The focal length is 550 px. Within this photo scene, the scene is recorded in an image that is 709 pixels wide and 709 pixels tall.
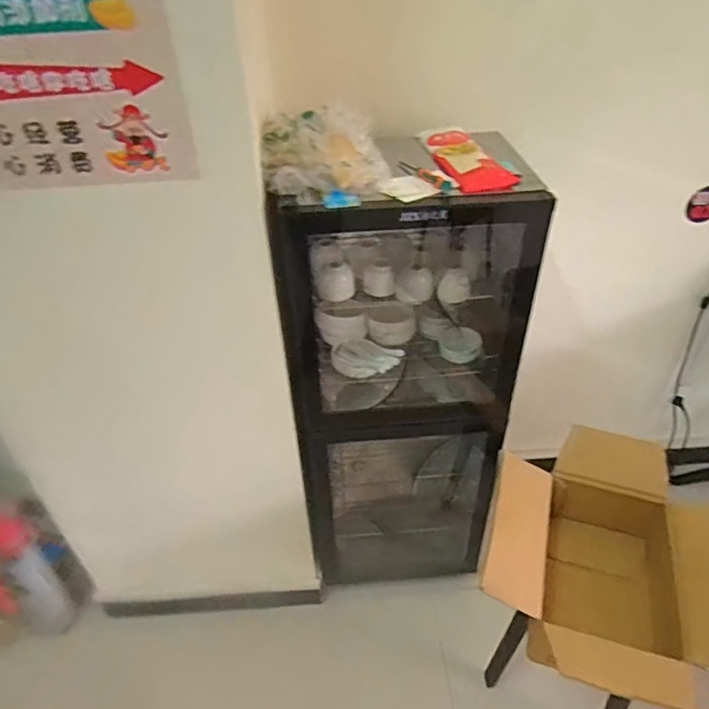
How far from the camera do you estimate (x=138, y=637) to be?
162.9 cm

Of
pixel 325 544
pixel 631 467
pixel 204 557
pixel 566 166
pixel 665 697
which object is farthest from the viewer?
pixel 204 557

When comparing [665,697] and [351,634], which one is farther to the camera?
[351,634]

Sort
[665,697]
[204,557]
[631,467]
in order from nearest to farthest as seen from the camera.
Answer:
[665,697], [631,467], [204,557]

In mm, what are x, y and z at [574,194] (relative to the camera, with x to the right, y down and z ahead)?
(620, -450, 1555)

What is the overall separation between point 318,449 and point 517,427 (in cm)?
87.5

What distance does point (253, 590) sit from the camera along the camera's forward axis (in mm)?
1701

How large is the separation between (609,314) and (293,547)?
1.189m

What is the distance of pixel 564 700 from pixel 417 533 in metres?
0.531

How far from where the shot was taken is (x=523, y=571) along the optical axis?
3.348 feet

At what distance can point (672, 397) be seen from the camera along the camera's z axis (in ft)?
5.353

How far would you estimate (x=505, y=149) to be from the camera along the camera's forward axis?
1064mm

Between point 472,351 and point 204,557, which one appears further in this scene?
point 204,557

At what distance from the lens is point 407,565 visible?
1.622 metres

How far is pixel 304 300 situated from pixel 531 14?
961 millimetres

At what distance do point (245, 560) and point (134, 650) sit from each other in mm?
396

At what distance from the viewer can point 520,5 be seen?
133.4cm

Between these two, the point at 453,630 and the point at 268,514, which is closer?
the point at 453,630

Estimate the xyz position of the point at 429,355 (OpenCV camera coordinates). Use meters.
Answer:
(0.171, 0.002, 1.263)

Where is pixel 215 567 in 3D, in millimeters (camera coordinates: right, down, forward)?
(-427, 655, 1693)

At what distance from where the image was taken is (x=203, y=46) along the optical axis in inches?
28.48

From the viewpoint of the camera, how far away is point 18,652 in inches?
60.44

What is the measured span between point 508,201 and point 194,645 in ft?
5.039
